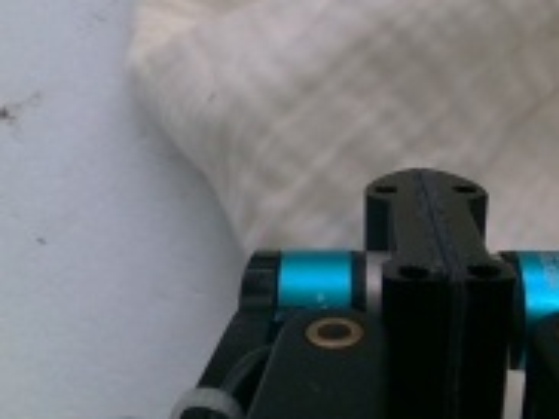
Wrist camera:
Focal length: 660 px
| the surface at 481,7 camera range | 14.7 centimetres. |
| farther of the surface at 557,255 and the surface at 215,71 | The surface at 215,71. |
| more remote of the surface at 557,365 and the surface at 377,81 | The surface at 377,81. |
